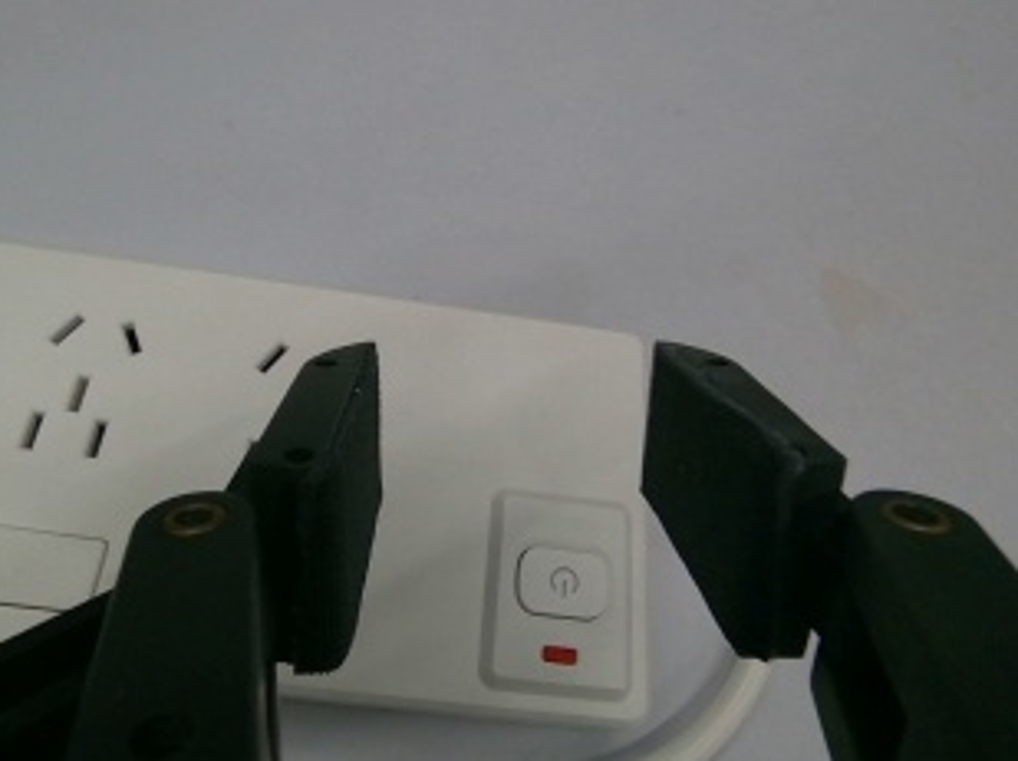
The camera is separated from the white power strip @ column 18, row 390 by 14.6 centimetres.
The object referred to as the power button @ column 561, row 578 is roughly 1.8 centimetres long.
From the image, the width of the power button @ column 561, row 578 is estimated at 1.3 centimetres.
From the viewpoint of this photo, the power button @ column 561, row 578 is 14.0 centimetres away.
